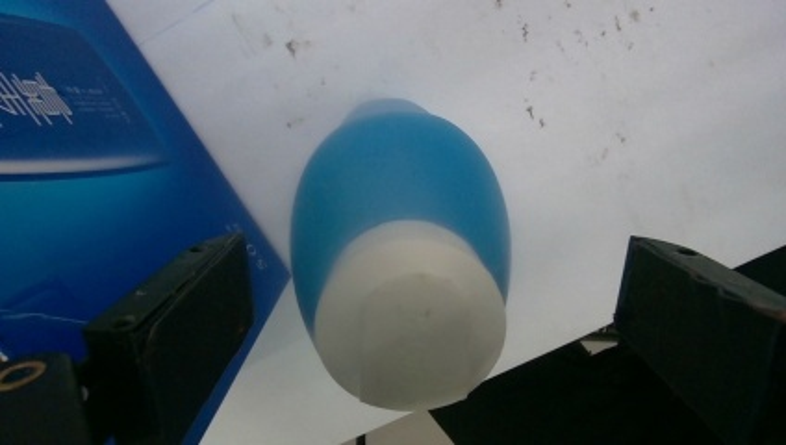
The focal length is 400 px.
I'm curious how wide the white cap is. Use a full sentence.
A grasp on the white cap requires a jaw opening of about 3.0 centimetres.
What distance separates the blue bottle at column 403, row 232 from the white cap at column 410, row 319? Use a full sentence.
As the crow flies, the blue bottle at column 403, row 232 to the white cap at column 410, row 319 is 1.5 centimetres.
